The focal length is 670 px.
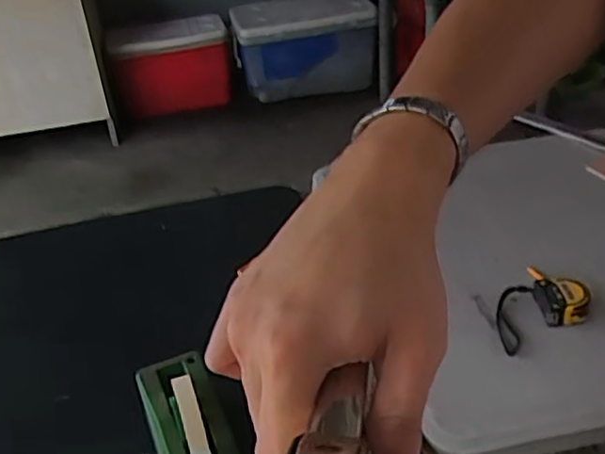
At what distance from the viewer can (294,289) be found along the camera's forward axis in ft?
0.825

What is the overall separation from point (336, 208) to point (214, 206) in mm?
923

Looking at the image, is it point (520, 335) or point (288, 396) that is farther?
point (520, 335)

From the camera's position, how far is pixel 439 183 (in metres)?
0.281

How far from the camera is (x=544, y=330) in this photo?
2.975 ft

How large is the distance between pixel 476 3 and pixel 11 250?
97.0 centimetres

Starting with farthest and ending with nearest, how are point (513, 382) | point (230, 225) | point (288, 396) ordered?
point (230, 225)
point (513, 382)
point (288, 396)

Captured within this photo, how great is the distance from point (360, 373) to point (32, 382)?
0.718 metres

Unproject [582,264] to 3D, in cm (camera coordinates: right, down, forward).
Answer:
(44.6, 5.9, 105.9)

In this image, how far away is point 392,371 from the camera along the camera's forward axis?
0.246m

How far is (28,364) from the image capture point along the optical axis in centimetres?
87.2

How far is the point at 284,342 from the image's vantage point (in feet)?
0.791

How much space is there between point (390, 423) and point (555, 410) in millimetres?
637

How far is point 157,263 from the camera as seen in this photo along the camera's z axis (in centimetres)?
115.4

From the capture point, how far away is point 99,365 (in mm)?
888

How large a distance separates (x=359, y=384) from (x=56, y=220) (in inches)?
104.94

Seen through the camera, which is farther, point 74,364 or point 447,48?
point 74,364

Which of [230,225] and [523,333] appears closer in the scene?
[523,333]

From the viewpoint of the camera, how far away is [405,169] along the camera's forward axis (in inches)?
10.57

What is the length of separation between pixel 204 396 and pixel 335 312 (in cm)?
51.2

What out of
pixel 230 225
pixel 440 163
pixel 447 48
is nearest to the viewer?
pixel 440 163

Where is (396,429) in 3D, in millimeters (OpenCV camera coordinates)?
(33, 72, 236)

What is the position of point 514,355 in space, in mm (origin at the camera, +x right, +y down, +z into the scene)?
(275, 167, 865)
